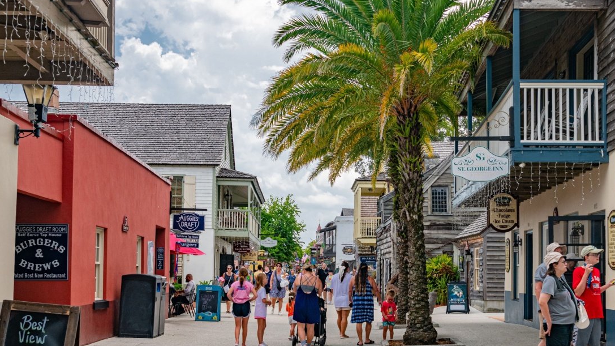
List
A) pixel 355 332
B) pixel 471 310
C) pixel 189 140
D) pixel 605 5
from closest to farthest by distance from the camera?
pixel 605 5, pixel 355 332, pixel 471 310, pixel 189 140

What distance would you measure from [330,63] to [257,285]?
432cm

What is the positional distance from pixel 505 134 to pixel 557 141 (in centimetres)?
295

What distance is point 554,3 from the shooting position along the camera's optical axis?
13172 millimetres

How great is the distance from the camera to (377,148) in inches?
804

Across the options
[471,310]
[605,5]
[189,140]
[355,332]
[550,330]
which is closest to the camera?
[550,330]

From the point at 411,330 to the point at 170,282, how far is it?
40.5ft

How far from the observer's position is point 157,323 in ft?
56.3

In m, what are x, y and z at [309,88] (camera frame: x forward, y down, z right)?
(17.46, -1.81, 0.05)

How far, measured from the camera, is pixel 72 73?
34.7ft

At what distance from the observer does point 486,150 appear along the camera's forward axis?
13.2m

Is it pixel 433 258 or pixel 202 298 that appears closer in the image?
pixel 202 298

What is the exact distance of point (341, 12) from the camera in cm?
1598

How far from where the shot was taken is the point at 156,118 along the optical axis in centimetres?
4046

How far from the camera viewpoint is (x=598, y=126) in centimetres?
1292

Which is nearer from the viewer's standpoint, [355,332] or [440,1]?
[440,1]

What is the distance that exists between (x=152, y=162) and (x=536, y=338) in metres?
24.6

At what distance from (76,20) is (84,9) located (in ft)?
0.60

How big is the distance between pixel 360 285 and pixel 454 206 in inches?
179

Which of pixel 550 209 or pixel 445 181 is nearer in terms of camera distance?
pixel 550 209

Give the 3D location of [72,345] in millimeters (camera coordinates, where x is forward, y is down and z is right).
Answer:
(7770, 1630, -2228)

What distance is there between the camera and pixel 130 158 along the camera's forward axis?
18.8 meters

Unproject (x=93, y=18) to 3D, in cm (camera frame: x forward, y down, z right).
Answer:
(944, -175, -244)
